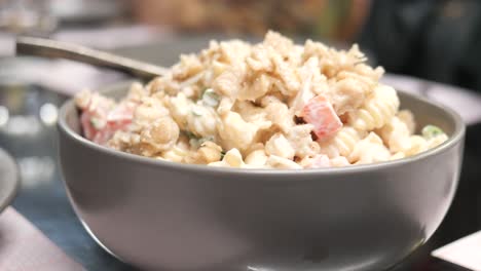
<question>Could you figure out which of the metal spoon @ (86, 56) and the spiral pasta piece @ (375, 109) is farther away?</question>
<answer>The metal spoon.</answer>
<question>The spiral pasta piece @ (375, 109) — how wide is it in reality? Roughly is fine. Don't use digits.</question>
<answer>Twelve millimetres.</answer>
